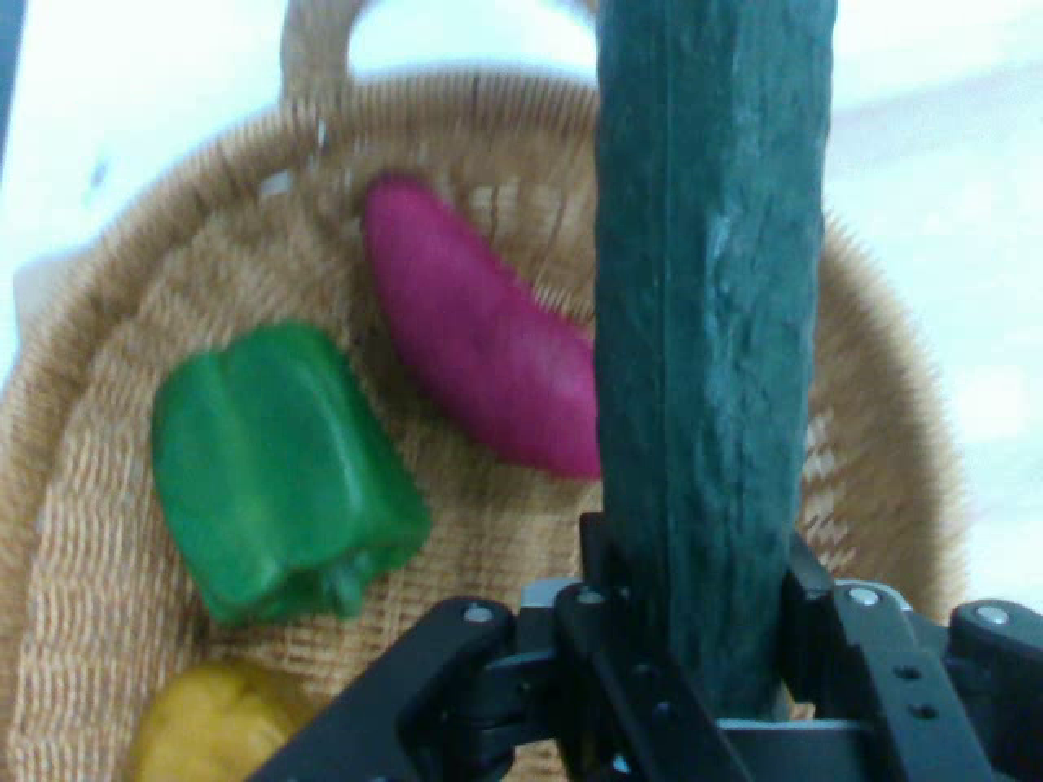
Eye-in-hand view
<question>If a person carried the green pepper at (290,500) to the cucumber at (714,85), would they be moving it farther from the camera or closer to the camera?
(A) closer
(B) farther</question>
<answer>(A) closer</answer>
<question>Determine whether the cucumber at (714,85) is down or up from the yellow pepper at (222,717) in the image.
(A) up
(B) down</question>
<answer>(A) up</answer>
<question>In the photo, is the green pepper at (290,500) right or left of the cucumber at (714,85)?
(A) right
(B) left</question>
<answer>(B) left</answer>
